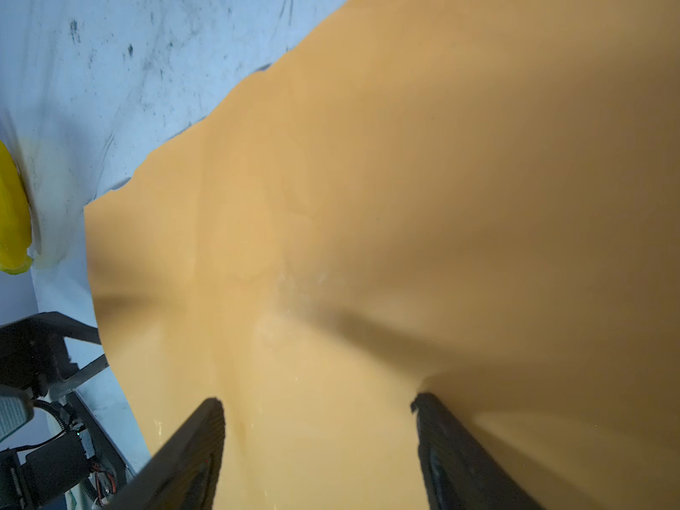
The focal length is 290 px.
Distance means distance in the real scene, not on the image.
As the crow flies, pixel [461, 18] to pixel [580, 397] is 9 centimeters.
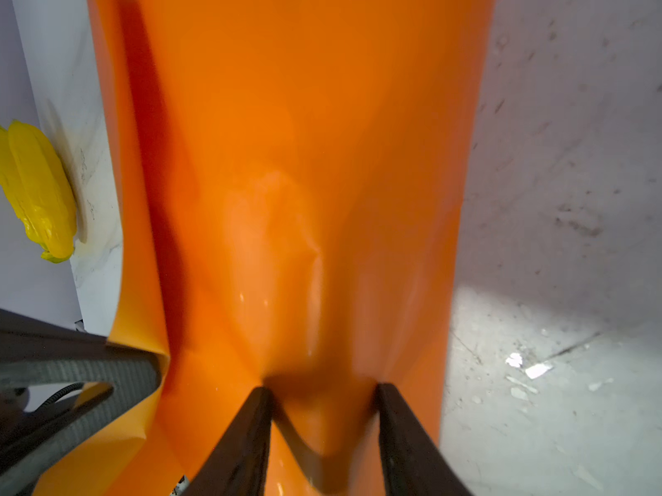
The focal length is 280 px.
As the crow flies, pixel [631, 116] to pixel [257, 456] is 15 centimeters.
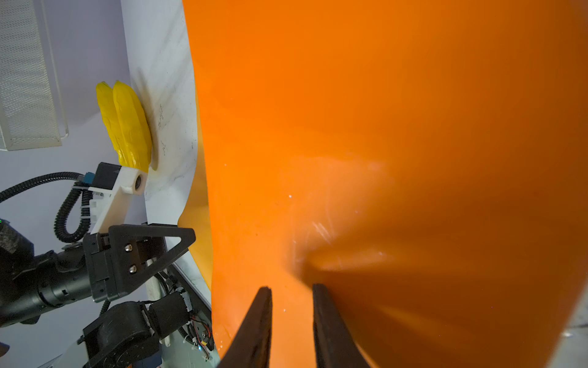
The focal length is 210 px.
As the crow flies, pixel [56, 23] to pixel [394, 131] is 67 centimeters.
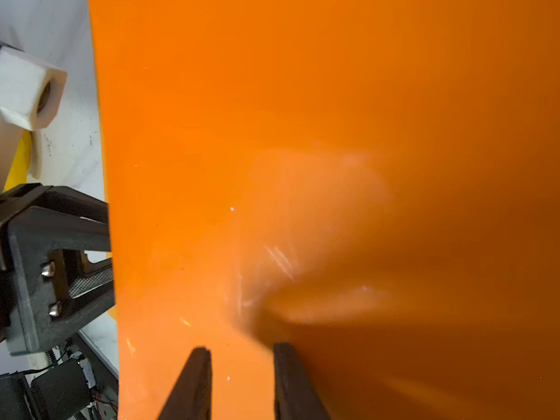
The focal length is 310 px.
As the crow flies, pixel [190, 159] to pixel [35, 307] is 12 centimeters.
